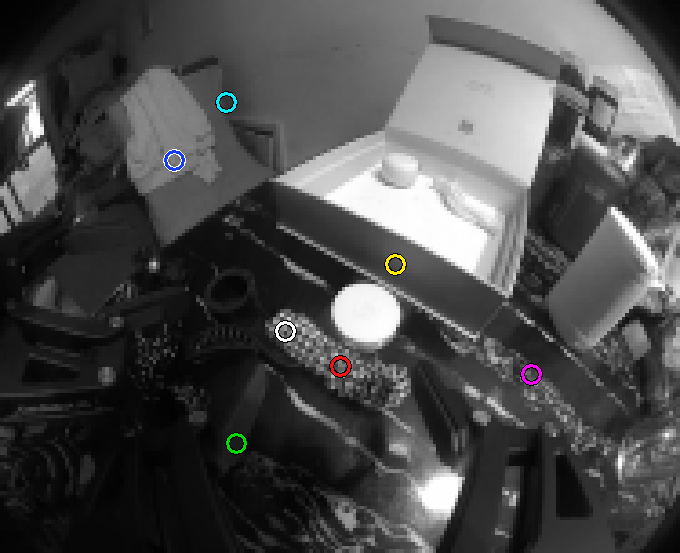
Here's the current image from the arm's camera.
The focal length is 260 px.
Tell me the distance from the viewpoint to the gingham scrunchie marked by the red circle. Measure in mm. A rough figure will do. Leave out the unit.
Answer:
147
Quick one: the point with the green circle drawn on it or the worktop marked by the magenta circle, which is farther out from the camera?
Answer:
worktop marked by the magenta circle
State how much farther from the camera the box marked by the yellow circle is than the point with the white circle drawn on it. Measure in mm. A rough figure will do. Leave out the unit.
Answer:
43
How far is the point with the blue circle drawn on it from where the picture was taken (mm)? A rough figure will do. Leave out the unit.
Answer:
630
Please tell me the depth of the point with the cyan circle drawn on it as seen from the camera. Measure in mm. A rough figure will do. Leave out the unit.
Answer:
821
